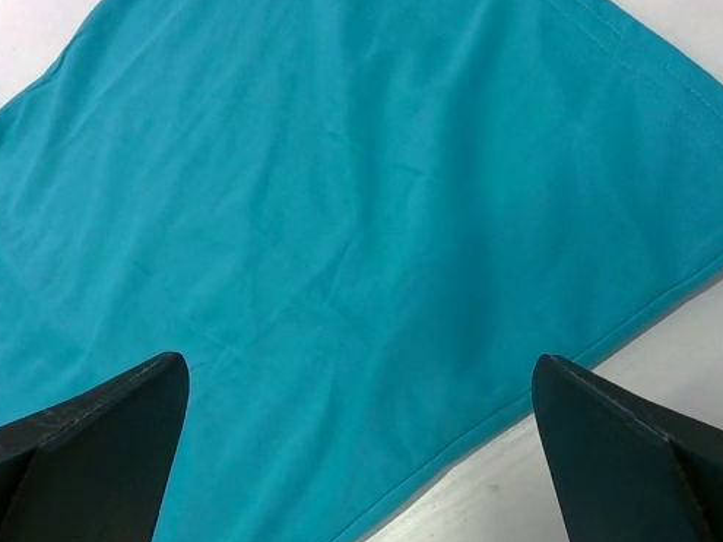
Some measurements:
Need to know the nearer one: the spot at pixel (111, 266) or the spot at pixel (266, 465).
spot at pixel (266, 465)
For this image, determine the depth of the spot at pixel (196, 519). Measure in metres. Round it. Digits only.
0.29
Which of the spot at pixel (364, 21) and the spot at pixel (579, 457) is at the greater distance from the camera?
spot at pixel (364, 21)
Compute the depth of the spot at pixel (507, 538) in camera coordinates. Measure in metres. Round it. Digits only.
0.23
